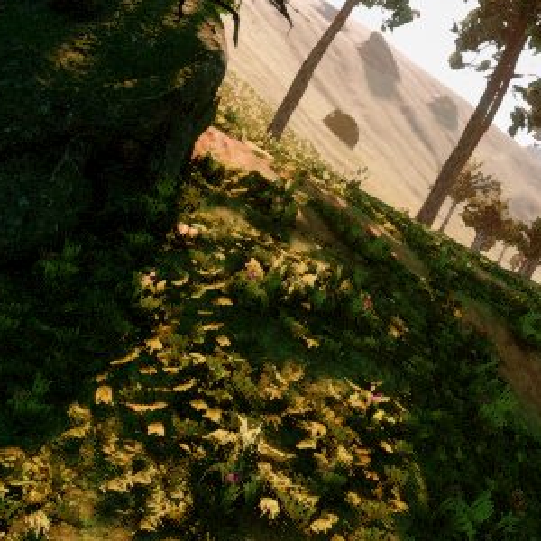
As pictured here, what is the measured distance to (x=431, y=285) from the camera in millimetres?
10141

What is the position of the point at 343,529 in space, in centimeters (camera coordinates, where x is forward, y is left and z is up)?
(492, -60, -205)

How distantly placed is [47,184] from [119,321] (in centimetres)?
171

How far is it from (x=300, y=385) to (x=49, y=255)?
2990mm

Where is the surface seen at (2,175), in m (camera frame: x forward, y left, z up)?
(6.18, 2.83, 1.04)

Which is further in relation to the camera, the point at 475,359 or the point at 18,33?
the point at 475,359

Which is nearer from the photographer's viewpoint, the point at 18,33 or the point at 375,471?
the point at 375,471

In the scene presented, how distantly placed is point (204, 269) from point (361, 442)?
8.73 feet

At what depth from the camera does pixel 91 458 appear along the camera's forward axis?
16.0ft

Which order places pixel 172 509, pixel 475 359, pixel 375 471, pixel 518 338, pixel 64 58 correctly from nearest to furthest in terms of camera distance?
pixel 172 509 → pixel 375 471 → pixel 64 58 → pixel 475 359 → pixel 518 338

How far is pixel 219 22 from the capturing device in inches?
324

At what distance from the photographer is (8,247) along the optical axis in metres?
6.04

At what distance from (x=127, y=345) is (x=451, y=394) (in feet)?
12.5

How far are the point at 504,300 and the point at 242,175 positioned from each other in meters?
6.64

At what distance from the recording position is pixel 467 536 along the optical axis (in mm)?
5388

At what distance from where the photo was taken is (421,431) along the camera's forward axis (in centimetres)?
606

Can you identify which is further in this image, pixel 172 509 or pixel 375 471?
pixel 375 471

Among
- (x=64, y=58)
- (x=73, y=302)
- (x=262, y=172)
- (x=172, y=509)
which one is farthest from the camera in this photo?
(x=262, y=172)

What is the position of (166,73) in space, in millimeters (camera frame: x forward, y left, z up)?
(7052, 1291, 2496)

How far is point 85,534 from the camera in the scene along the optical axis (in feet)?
14.4

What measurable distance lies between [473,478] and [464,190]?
155ft

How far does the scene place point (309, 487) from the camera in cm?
506

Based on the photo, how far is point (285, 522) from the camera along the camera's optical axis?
15.9ft
